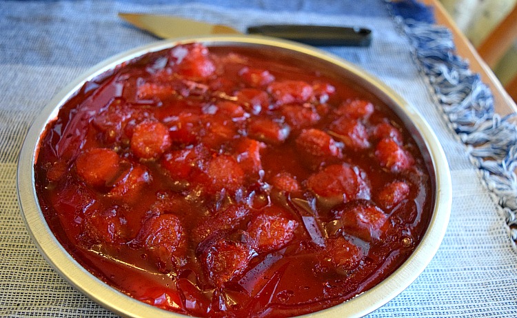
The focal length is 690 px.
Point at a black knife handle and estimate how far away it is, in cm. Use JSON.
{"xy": [316, 34], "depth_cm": 53.9}
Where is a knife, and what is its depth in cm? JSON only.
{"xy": [265, 30], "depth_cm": 54.0}
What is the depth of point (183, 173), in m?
0.40
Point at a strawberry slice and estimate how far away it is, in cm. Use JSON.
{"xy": [340, 183], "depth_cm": 40.8}
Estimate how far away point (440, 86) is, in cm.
52.9
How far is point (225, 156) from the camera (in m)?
0.41
